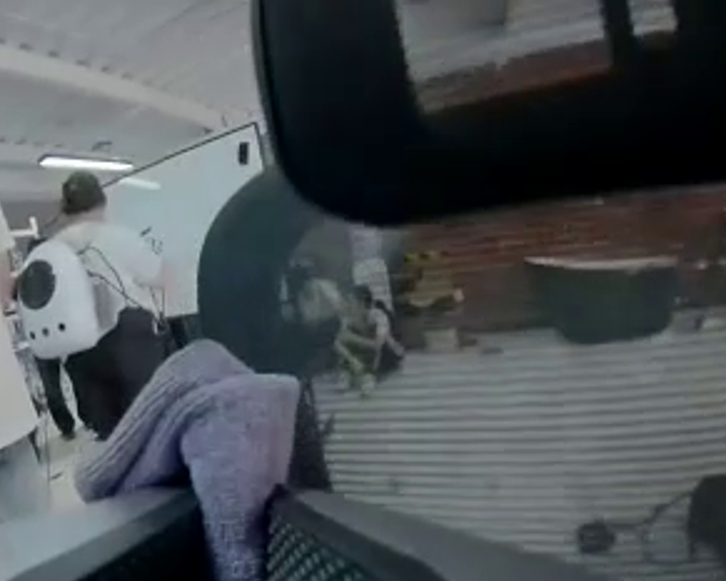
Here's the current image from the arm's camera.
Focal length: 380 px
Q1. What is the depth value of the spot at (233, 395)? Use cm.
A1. 8.7 cm

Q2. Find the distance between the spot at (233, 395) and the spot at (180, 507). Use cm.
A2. 3.2 cm

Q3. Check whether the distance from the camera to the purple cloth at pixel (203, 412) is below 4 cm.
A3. Nope

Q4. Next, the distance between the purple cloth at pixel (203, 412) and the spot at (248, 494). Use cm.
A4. 2.4 cm

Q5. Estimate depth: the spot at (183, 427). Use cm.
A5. 8.3 cm

